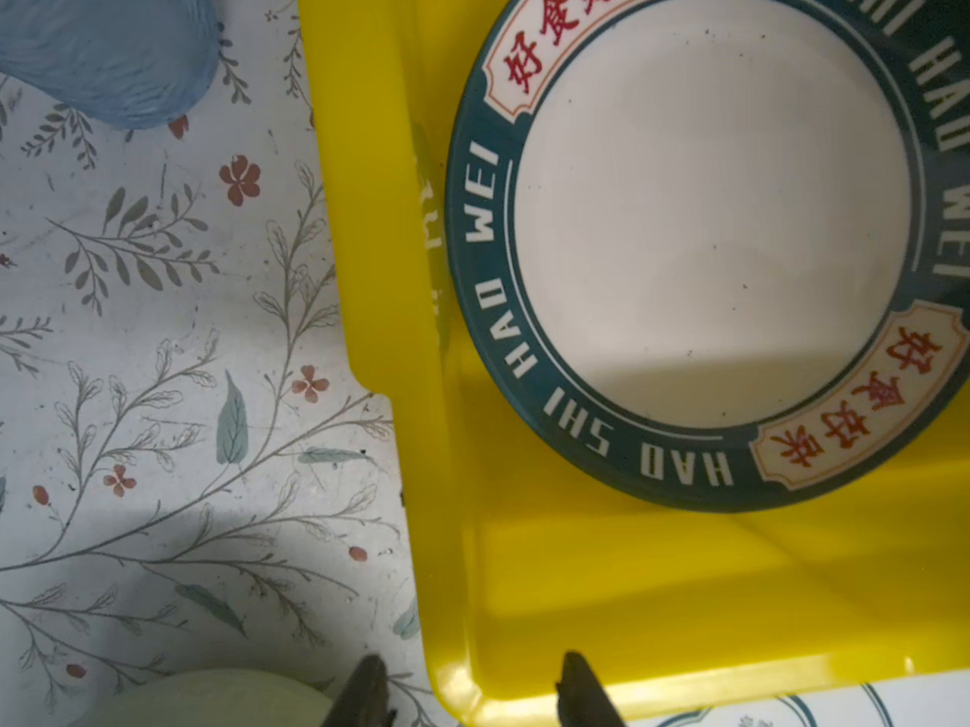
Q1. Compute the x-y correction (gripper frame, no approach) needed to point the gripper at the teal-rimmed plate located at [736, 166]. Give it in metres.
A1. 0.104 to the right; 0.073 up

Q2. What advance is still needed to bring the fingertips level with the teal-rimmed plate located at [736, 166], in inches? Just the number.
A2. 5.7

